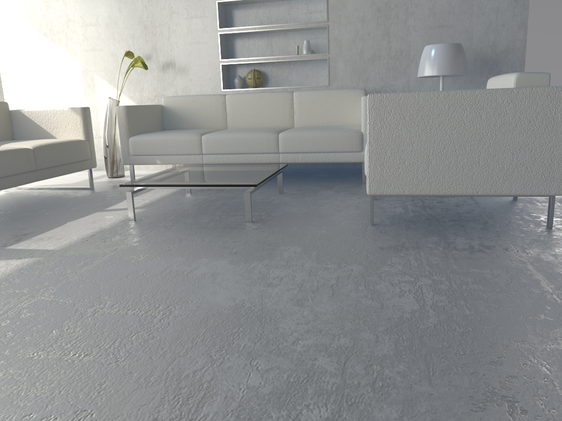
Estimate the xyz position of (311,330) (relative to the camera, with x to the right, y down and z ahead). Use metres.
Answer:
(0.08, 0.31, 1.24)

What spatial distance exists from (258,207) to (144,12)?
98.5 inches

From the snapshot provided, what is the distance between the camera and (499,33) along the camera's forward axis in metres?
3.70

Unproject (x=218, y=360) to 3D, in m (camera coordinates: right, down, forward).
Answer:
(-0.14, 0.35, 1.12)

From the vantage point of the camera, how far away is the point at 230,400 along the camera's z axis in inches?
38.0

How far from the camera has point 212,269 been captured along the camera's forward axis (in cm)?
174

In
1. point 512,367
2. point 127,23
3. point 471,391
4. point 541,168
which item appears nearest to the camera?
point 471,391

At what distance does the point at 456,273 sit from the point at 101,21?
3.96m

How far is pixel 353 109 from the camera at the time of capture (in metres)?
3.81

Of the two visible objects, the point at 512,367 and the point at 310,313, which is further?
the point at 310,313

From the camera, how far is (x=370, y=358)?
3.61 feet

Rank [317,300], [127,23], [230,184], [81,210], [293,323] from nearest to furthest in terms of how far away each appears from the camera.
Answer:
[293,323] < [317,300] < [230,184] < [81,210] < [127,23]

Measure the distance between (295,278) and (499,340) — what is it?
66cm

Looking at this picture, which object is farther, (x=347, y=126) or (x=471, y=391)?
(x=347, y=126)

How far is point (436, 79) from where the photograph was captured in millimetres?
3861

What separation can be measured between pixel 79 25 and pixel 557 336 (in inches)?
177

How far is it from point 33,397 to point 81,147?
105 inches

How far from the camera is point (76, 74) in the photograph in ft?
14.7

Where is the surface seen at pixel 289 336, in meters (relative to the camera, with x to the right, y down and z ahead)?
(0.02, 0.32, 1.22)

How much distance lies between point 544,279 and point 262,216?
137 centimetres

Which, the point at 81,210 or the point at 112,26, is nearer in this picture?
the point at 81,210

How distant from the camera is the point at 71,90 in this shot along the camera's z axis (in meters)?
4.53

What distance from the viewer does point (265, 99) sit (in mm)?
3936
